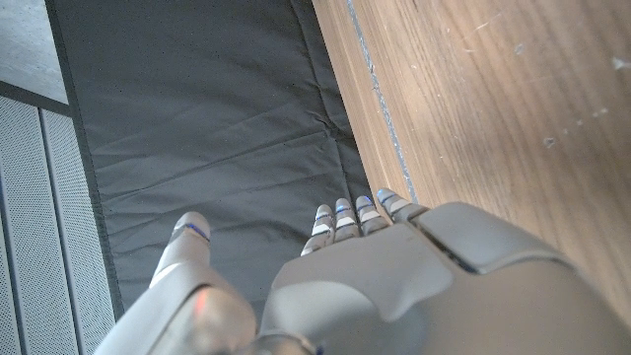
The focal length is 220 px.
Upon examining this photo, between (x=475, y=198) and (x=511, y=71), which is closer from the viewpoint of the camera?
(x=511, y=71)

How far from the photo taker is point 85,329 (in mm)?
1145

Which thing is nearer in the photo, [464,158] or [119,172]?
[464,158]

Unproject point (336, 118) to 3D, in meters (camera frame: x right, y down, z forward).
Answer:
(0.072, -0.164, 0.608)

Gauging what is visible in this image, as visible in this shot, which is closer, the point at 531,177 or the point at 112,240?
the point at 531,177

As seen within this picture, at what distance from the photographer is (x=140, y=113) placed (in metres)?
0.683

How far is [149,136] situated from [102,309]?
114.2cm

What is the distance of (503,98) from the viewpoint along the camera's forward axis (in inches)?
4.94

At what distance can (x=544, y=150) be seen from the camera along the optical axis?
0.366 ft

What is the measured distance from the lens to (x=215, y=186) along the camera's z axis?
0.647m

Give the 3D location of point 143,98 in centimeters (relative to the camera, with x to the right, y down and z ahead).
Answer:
(-52.0, -24.3, 68.3)

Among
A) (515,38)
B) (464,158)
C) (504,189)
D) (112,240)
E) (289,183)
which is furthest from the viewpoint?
(112,240)

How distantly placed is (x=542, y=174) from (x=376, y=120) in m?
0.263

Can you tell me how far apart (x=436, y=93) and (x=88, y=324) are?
1774mm

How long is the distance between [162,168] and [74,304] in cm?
109.1

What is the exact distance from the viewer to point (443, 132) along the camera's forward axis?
0.633 feet

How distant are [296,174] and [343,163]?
13.5 centimetres

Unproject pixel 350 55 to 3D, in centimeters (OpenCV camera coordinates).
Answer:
(7.3, -21.5, 40.3)

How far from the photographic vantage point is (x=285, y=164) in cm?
62.3

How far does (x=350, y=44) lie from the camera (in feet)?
1.258

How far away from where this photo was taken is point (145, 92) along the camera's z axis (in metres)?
0.682

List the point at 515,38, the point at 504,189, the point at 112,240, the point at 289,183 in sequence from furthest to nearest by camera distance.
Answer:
1. the point at 112,240
2. the point at 289,183
3. the point at 504,189
4. the point at 515,38

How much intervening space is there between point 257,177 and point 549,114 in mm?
591
